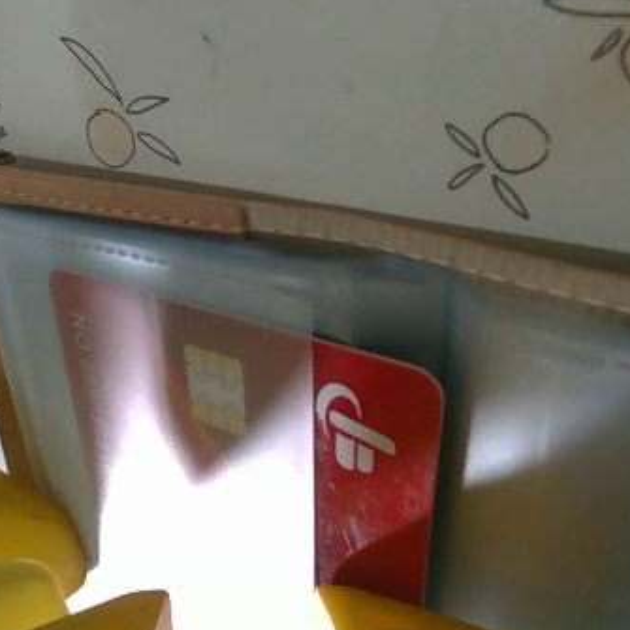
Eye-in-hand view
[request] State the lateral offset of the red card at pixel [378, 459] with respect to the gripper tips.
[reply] 1.4 centimetres to the right or so.
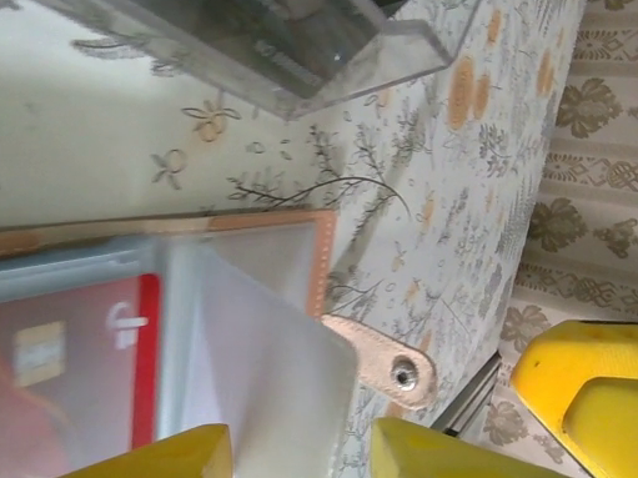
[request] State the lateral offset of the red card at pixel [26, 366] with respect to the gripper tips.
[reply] 4.8 centimetres to the left or so.
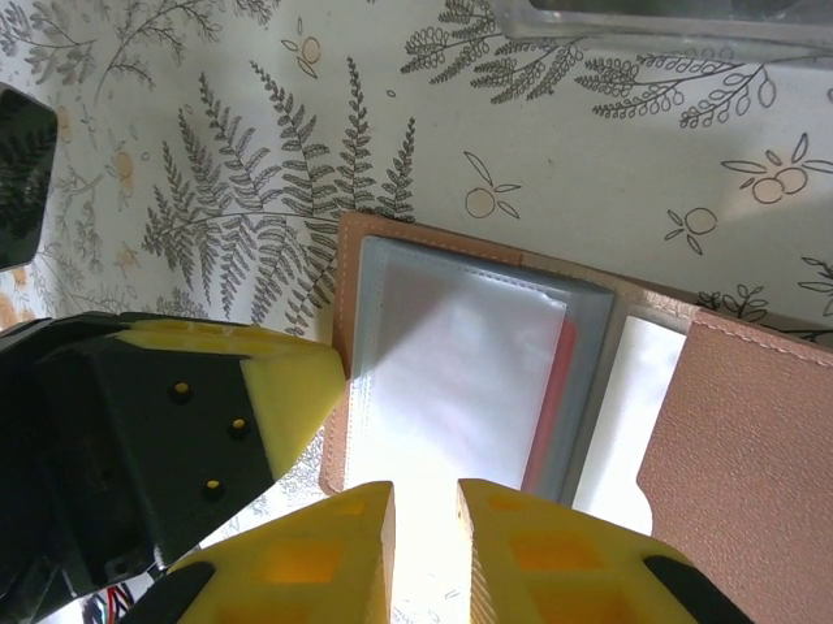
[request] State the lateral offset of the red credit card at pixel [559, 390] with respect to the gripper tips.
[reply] 3.1 centimetres to the right or so.
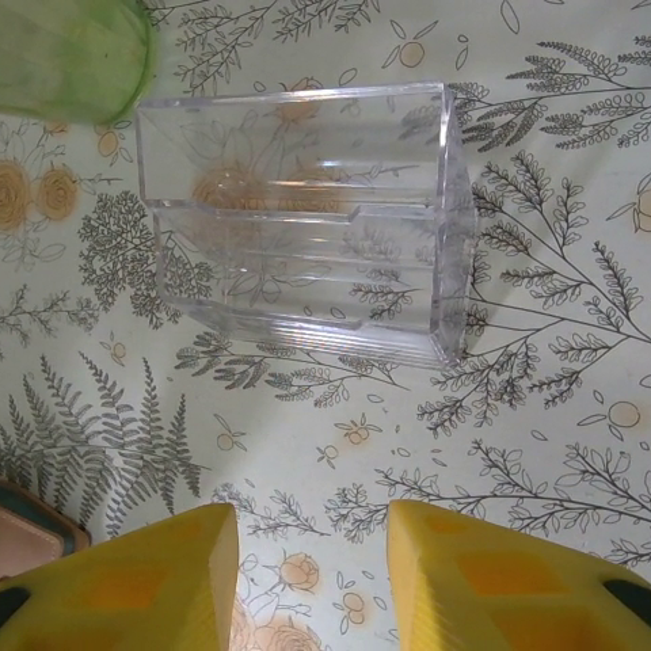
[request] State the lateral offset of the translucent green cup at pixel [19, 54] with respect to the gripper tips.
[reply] 10.1 centimetres to the left or so.
